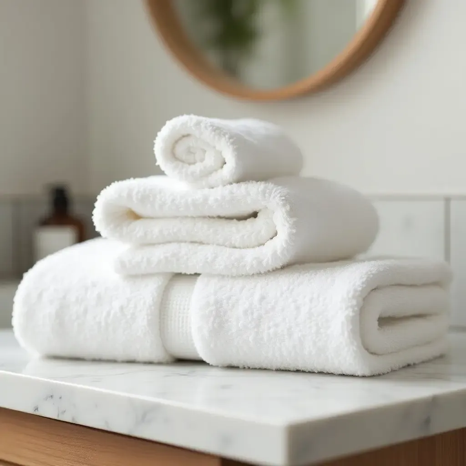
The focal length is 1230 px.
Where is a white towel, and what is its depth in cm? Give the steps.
Location: (238, 314)
Opposite edges: (16, 307), (447, 317)
Apparent size = sqrt((447 - 16)^2 + (317 - 307)^2) = 431 px
Real size: about 37.0 cm
Depth = focal length * real size / apparent size = 1230 * 37.0 / 431 = 105.6 cm
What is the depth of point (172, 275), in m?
1.09
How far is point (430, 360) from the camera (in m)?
1.10
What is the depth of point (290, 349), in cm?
101.8
